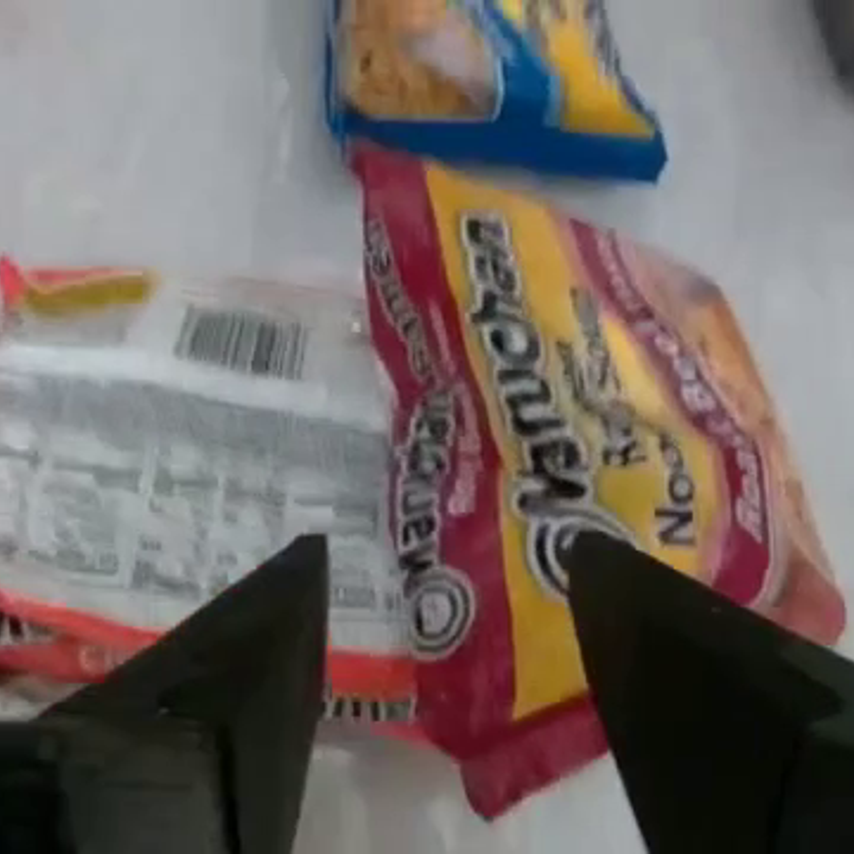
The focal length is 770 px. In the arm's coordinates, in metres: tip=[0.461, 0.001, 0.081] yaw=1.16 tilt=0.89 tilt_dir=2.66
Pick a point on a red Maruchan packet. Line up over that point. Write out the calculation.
Red Maruchan packet: pixel (589, 418)
Spot straight below the gripper: (419, 617)
Gap right in the picture: about 0.034 m
Gap up in the picture: about 0.039 m
Picture right, in the arm's axes = (cos(yaw), sin(yaw)) = (cos(1.16), sin(1.16)) = (0.399, 0.917)
Picture up, in the arm's axes = (-sin(yaw), cos(yaw)) = (-0.917, 0.399)
Move = gap right * picture right + gap up * picture up = 0.034 * (0.399, 0.917) + 0.039 * (-0.917, 0.399) = (-0.022, 0.047) m
New position = tip + move = (0.461, 0.001) + (-0.022, 0.047) = (0.439, 0.048) m
Distance to move = sqrt((-0.022)^2 + 0.047^2) = 0.052 m
Lined up to begin with (within 0.02 m)? 0.052 >= 0.02, so no
